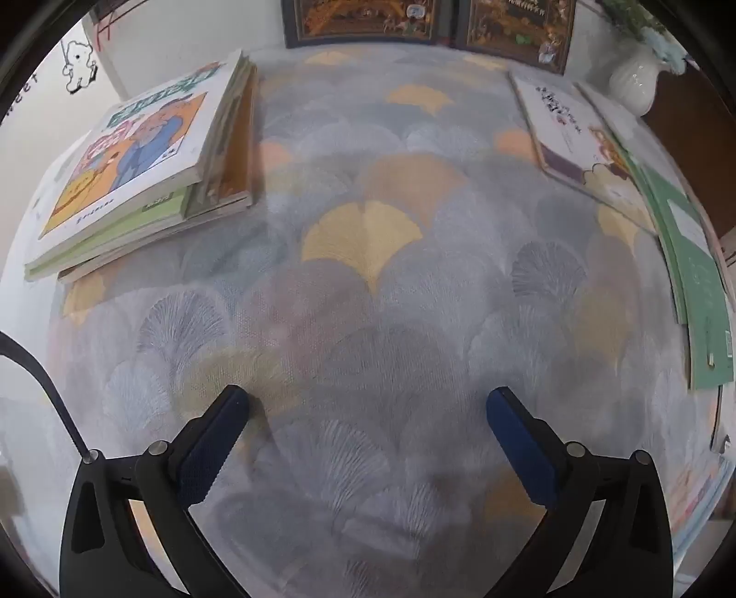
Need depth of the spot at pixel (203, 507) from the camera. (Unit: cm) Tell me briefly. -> The spot at pixel (203, 507) appears at a camera distance of 8.8 cm.
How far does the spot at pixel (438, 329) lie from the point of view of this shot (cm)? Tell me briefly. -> Along the camera's viewing axis, the spot at pixel (438, 329) is 10.4 cm out.
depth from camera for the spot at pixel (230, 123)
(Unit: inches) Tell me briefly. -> The spot at pixel (230, 123) appears at a camera distance of 4.6 in.
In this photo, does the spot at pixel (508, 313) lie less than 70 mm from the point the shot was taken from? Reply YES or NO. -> NO.
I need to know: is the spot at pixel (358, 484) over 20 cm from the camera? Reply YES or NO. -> NO.
